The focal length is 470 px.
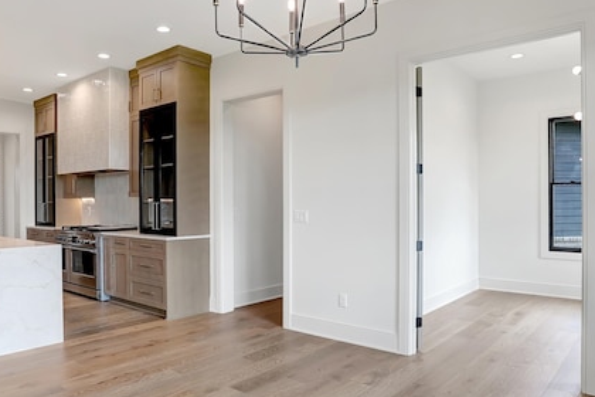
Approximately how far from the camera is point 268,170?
5.84m

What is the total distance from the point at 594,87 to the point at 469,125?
346cm

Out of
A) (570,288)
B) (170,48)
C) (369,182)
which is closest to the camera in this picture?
(369,182)

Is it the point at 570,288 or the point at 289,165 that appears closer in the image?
the point at 289,165

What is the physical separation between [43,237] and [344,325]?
15.2 ft

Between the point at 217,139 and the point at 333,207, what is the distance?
5.54 ft

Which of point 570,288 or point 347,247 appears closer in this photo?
point 347,247

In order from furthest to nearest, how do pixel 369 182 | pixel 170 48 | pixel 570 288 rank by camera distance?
pixel 570 288 > pixel 170 48 > pixel 369 182

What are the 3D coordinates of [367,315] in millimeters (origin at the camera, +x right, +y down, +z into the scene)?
(576, 978, 4051)

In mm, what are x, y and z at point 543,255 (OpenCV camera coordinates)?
(3074, 721, 6305)

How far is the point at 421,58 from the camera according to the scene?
3.78 meters

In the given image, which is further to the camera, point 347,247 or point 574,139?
point 574,139

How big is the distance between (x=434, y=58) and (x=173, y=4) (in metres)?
2.13

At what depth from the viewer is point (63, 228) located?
618 cm

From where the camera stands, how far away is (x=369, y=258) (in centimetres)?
403

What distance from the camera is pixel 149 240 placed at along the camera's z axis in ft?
16.4

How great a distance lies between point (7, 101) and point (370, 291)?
6321mm

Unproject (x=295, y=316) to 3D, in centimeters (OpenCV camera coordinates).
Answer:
(-3, 112, 450)

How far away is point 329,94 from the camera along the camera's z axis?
425 centimetres

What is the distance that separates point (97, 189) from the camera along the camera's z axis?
675cm

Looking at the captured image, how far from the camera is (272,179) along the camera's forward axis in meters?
5.90

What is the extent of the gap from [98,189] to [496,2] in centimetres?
556

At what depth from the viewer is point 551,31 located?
3.23 m
